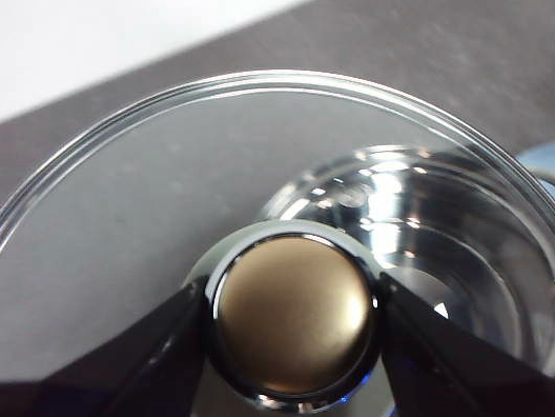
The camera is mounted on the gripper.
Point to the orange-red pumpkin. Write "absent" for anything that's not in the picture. absent
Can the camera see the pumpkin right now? No
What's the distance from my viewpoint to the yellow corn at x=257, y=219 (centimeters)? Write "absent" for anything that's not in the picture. absent
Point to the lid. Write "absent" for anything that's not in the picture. x=107, y=213
